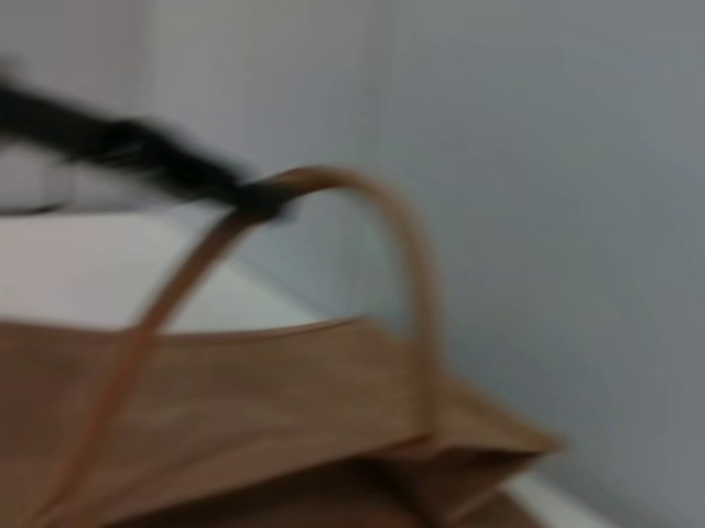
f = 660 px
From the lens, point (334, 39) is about 0.534 m away.
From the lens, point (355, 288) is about 0.564 m away.
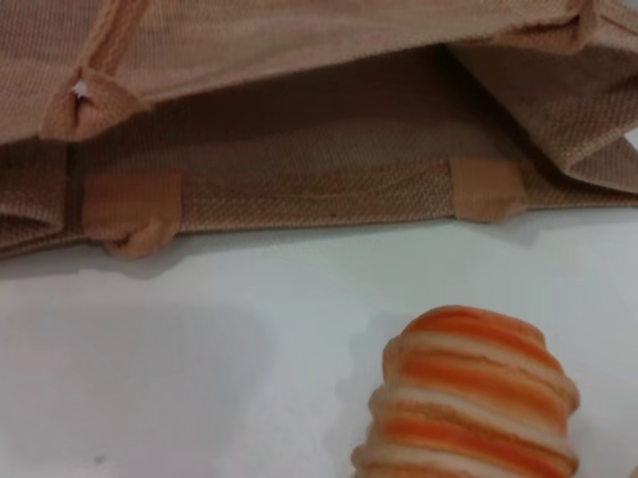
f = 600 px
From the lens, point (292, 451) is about 0.195 m away.
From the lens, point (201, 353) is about 0.212 m away.
